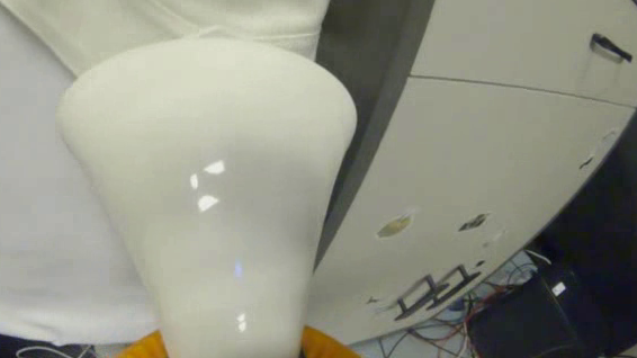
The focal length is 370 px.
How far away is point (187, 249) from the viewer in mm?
107

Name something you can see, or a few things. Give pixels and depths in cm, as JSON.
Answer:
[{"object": "grey cabinet", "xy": [507, 101], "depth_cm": 25.2}]

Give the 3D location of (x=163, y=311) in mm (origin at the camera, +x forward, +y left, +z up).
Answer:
(104, 48, -50)

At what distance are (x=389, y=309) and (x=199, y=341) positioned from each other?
61.4 cm

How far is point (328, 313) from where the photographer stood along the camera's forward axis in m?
0.530

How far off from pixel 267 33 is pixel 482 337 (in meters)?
1.363

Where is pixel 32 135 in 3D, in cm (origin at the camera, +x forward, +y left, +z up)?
(14.1, 14.0, 2.6)

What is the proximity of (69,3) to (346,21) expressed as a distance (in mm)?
147

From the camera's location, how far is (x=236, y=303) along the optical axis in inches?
4.06

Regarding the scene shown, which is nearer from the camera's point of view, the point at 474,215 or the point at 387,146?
the point at 387,146

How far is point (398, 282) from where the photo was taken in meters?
0.516

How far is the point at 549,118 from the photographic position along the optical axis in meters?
0.301

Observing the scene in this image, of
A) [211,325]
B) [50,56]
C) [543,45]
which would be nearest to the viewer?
[211,325]

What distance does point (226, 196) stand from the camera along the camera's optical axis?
11.4 centimetres

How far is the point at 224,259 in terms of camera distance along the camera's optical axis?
0.108 metres

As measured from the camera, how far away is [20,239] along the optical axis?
0.175 m

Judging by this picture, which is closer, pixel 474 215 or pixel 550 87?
pixel 550 87

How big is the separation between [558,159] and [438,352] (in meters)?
1.022
